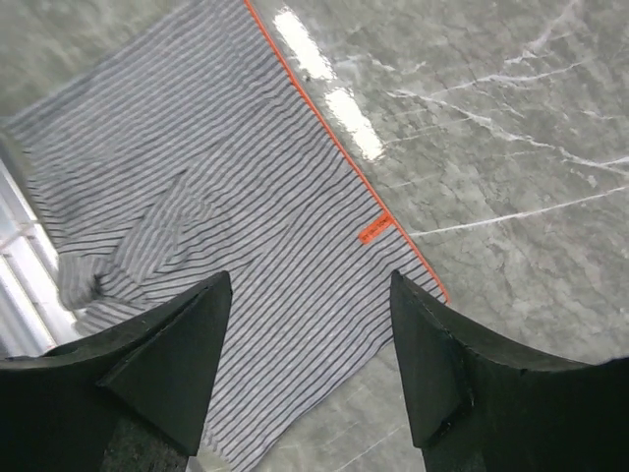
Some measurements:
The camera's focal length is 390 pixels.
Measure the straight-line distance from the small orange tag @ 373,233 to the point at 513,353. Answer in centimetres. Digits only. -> 23.1
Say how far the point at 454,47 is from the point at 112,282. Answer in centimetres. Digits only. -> 33.6
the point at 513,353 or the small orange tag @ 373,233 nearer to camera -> point at 513,353
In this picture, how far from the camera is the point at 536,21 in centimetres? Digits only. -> 28.7
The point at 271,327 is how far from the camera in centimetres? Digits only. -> 31.6
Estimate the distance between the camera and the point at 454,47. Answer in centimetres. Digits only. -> 29.4
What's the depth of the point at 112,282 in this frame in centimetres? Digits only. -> 32.6
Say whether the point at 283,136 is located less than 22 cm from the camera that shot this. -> No
